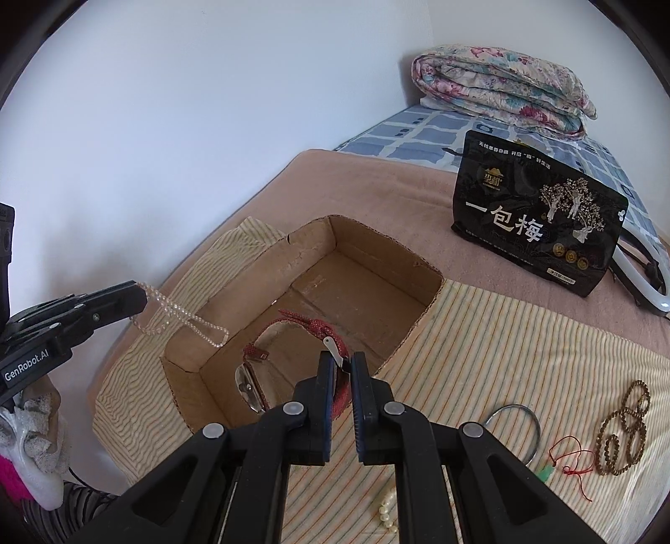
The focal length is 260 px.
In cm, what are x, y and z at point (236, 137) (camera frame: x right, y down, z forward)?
(-19.7, -30.2, 41.3)

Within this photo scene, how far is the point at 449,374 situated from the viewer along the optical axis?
0.744ft

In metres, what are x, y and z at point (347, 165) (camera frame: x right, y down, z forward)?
(0.022, -0.268, 0.505)

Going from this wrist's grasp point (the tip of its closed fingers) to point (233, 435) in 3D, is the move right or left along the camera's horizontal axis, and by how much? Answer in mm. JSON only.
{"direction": "left", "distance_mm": 35}

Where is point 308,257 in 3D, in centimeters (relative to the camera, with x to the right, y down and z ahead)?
(-3.6, -4.3, 32.3)

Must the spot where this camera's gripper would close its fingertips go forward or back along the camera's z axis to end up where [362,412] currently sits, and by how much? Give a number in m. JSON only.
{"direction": "back", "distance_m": 0.051}

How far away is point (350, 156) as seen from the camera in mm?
528

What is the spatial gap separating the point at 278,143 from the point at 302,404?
1.881ft

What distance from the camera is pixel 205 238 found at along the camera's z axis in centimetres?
46.0

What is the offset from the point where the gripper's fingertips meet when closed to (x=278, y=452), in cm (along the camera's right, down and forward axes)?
(-1.7, 0.8, -6.9)

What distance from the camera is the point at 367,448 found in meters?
0.067

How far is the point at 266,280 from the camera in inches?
11.61

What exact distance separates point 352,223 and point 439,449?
256mm

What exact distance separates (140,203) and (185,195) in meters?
0.089

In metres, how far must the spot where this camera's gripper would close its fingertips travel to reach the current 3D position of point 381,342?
0.135

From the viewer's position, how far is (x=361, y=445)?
0.227 ft

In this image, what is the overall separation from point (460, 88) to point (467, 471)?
1.104 m

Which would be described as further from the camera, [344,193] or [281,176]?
[281,176]

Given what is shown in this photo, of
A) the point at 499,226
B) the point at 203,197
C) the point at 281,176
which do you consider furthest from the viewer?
the point at 281,176

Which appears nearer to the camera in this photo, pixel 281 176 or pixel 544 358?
pixel 544 358

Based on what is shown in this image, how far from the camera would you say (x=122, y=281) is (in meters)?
0.339

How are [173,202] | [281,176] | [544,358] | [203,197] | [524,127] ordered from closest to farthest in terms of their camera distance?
[544,358] < [173,202] < [203,197] < [281,176] < [524,127]

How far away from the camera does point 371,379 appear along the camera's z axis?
100 mm

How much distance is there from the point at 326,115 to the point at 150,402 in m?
0.730

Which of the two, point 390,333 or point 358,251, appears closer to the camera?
point 390,333

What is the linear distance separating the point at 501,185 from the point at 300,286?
0.286 metres

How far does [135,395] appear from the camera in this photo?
267 millimetres
